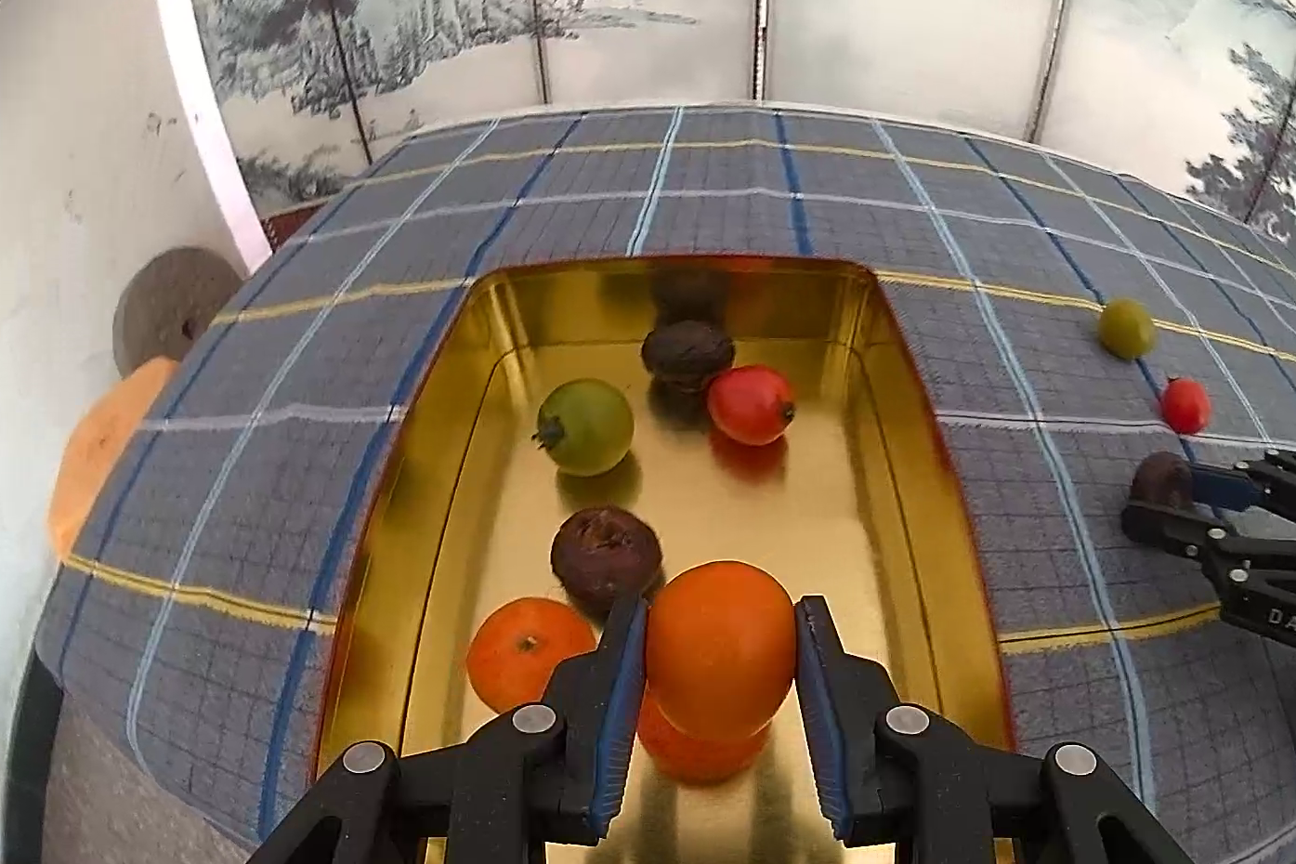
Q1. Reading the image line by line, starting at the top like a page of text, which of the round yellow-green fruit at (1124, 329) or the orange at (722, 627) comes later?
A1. the orange

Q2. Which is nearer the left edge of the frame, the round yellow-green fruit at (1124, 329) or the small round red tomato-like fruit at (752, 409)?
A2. the small round red tomato-like fruit

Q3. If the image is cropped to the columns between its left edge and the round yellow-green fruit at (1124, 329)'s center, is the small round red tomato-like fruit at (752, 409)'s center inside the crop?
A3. yes

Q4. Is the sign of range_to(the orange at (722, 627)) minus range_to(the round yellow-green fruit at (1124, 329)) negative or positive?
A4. negative

